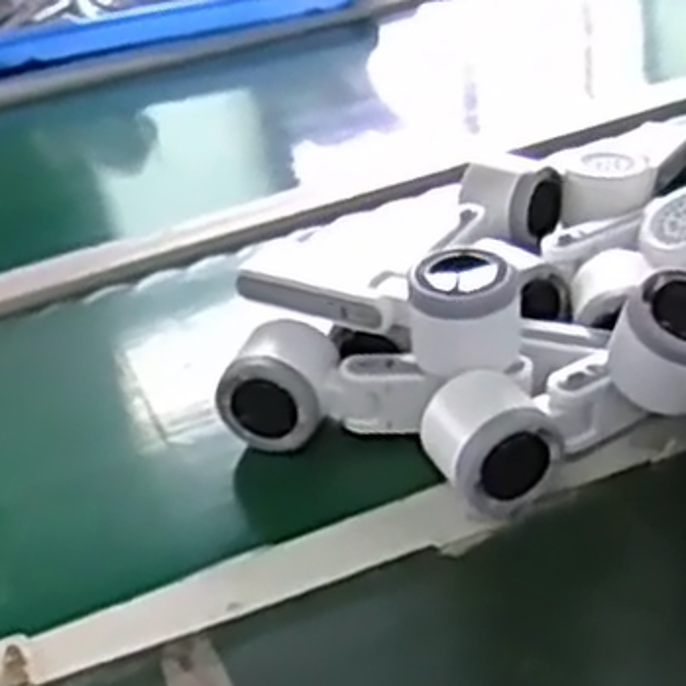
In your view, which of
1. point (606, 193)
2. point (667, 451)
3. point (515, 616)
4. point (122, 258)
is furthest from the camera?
point (122, 258)

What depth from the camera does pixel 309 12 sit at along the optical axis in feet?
4.152

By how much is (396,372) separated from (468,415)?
0.219 feet

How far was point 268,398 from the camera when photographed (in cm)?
72.8

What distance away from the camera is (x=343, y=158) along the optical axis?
186.4 centimetres

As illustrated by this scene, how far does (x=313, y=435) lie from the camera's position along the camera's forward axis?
735 millimetres

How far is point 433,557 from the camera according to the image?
25.75 inches

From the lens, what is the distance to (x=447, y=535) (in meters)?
0.662

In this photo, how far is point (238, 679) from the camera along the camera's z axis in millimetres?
608

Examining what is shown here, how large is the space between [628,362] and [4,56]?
0.752 m

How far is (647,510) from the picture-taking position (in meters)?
0.663

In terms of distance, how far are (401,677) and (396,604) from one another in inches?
1.60

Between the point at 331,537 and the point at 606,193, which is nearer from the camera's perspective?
the point at 331,537

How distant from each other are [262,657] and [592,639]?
0.149 m

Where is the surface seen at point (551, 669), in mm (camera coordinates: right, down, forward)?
(93, 145, 598)

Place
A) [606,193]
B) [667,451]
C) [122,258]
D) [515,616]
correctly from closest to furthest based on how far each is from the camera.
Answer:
1. [515,616]
2. [667,451]
3. [606,193]
4. [122,258]

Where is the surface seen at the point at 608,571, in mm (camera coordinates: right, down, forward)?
(126, 108, 637)

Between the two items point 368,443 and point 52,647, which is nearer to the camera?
point 52,647

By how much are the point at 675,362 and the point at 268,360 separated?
0.712 ft

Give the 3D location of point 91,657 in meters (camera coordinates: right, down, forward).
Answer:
(-0.113, 0.142, 0.626)

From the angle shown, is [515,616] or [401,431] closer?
[515,616]

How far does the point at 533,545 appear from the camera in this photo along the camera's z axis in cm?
65.2

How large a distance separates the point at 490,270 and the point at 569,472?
0.364ft
